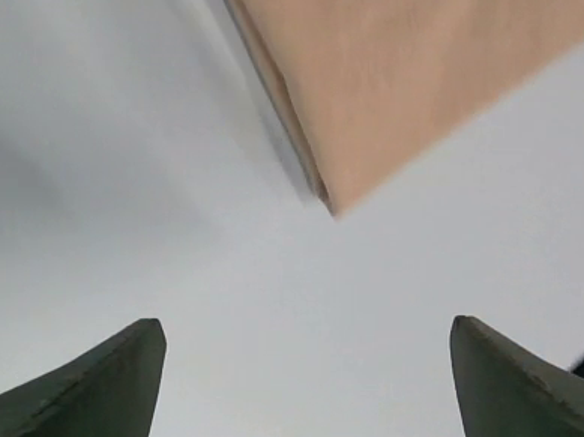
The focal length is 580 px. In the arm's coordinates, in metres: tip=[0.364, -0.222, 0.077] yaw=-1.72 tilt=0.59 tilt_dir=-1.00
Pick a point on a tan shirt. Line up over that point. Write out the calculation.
Tan shirt: pixel (427, 17)
Where the gripper would land: (215, 218)
Gap right in the picture ≈ 0.078 m
Gap up in the picture ≈ 0.060 m
Picture right, in the arm's axes = (cos(yaw), sin(yaw)) = (cos(-1.72), sin(-1.72)) = (-0.149, -0.989)
Picture up, in the arm's axes = (-sin(yaw), cos(yaw)) = (0.989, -0.149)
Move = gap right · picture right + gap up · picture up = 0.078 · (-0.149, -0.989) + 0.060 · (0.989, -0.149) = (0.048, -0.086) m
Goal = tip + move = (0.364, -0.222) + (0.048, -0.086) = (0.412, -0.308) m
Distance to move = √(0.048² + (-0.086)²) = 0.098 m
Lined up to begin with (within 0.02 m)? 0.098 ≥ 0.02, so no
